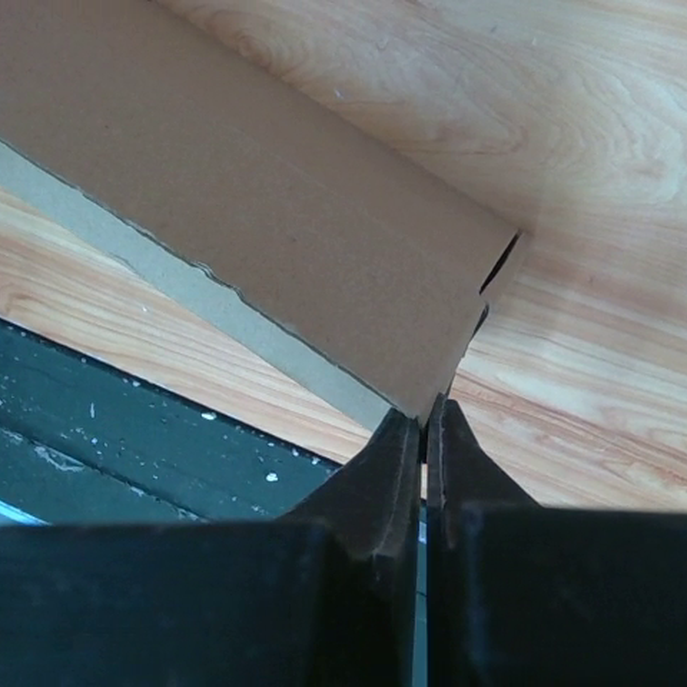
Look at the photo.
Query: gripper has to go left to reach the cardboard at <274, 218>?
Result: Yes.
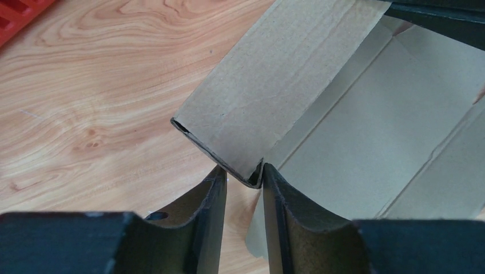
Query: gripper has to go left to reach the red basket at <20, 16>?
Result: Yes.
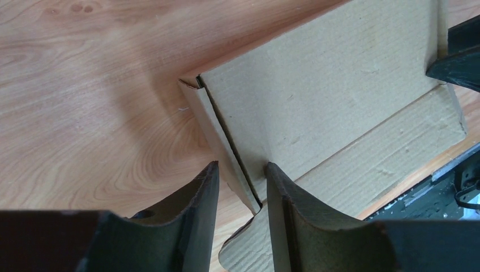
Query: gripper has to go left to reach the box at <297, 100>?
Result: No.
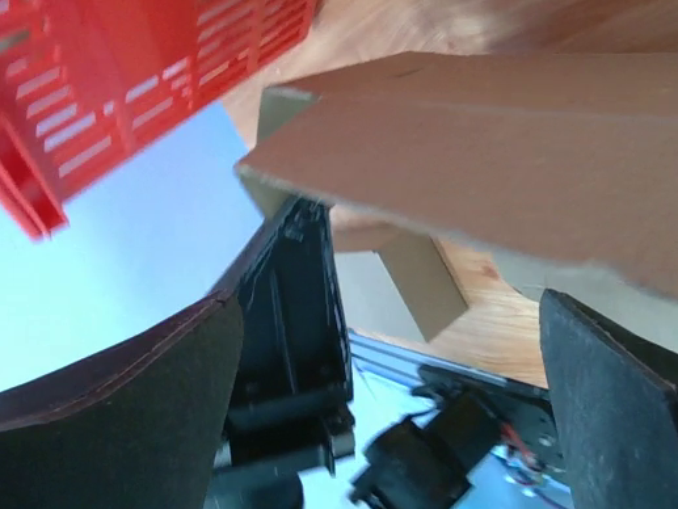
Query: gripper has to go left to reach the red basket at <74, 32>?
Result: Yes.
